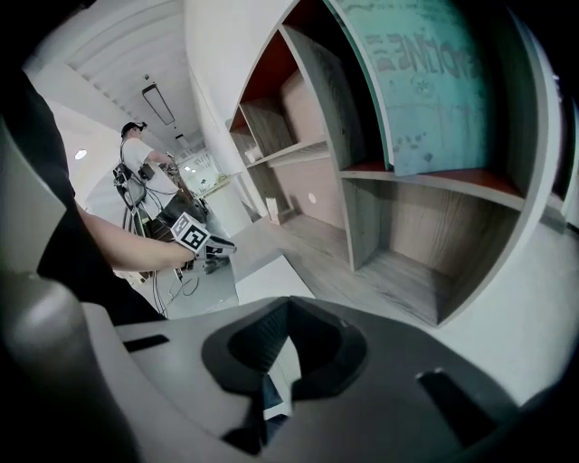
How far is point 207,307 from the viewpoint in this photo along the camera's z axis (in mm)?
1006

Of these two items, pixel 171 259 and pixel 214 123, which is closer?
pixel 171 259

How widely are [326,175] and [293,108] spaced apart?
0.813ft

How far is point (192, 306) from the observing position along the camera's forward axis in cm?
107.7

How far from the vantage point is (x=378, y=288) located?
28.8 cm

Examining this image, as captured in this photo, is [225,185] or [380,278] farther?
[225,185]

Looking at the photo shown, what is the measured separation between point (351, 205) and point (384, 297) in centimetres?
23.1

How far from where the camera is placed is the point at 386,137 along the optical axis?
115 mm

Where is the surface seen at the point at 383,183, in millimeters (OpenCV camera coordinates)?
(219, -111, 276)

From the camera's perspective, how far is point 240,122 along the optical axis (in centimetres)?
51.2

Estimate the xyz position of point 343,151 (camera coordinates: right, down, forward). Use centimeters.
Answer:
(9.0, -13.3, 20.4)

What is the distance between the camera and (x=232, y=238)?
834 mm

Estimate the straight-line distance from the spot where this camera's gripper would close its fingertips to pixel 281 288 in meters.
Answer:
0.316

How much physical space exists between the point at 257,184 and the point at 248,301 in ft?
1.994

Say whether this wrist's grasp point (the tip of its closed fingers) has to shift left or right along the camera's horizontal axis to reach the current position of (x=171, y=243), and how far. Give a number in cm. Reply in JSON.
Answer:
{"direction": "left", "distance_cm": 30.6}

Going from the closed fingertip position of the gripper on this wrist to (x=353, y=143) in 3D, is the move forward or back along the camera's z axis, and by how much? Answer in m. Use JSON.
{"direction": "forward", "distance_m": 0.101}

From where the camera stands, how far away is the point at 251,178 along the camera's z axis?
0.728m

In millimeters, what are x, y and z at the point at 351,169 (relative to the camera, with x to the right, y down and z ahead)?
(100, -99, 201)

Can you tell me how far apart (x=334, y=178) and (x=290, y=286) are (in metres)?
0.361

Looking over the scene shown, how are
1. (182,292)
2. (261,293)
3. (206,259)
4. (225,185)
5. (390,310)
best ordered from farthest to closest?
1. (182,292)
2. (225,185)
3. (261,293)
4. (206,259)
5. (390,310)

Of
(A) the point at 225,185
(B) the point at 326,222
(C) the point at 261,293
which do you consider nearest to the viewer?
(C) the point at 261,293

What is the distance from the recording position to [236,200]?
50.14 inches

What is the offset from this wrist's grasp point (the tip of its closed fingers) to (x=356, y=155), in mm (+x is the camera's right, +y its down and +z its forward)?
(131, -191, 114)

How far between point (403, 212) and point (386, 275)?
0.165m

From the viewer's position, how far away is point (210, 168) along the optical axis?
4.017m

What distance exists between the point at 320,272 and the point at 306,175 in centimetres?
37.1
